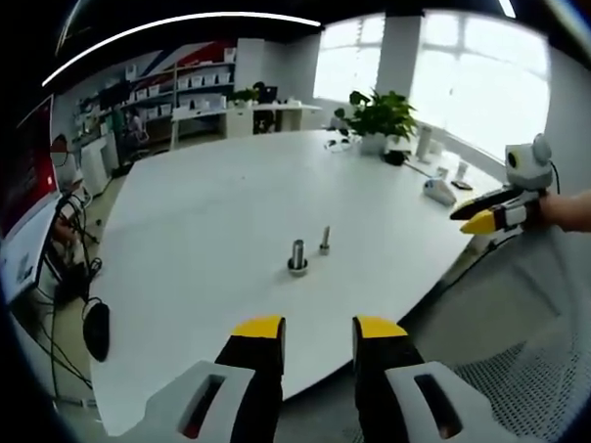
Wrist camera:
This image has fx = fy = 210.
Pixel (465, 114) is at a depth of 68 inches.
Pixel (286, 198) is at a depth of 23 inches.
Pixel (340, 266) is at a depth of 15 inches.
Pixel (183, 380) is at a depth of 2 inches.
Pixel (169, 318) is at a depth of 10 inches.
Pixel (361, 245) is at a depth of 17 inches.
